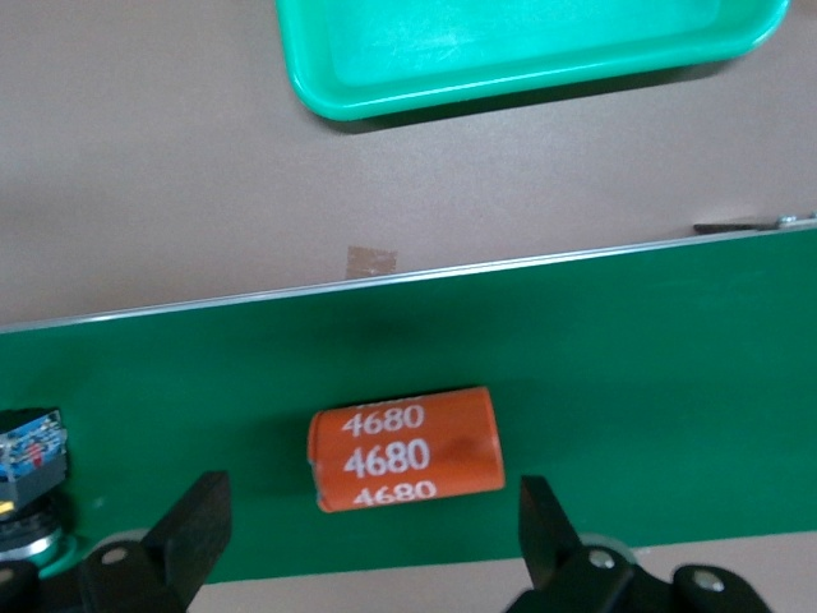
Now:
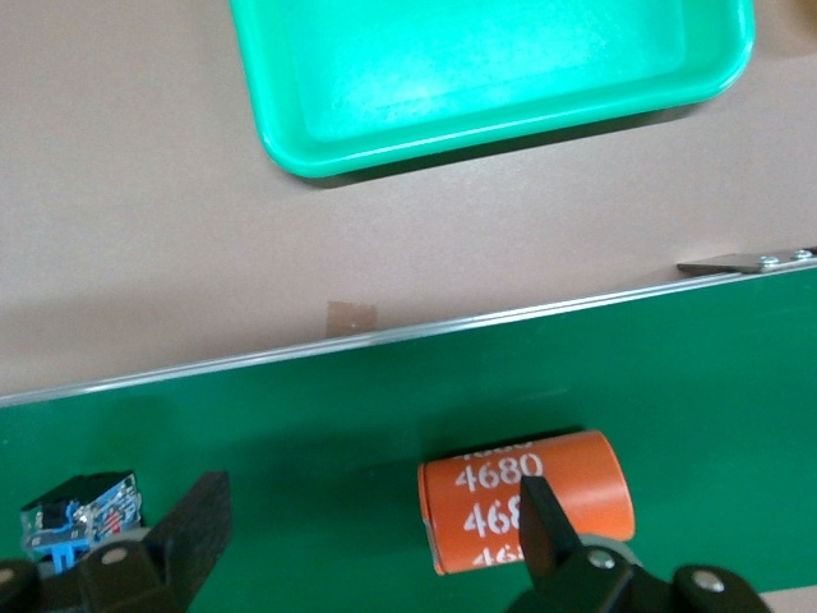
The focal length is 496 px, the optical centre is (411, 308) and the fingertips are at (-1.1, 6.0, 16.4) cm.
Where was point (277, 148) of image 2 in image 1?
[306, 90]
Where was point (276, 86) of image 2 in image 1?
[307, 26]
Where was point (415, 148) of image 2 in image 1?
[441, 95]
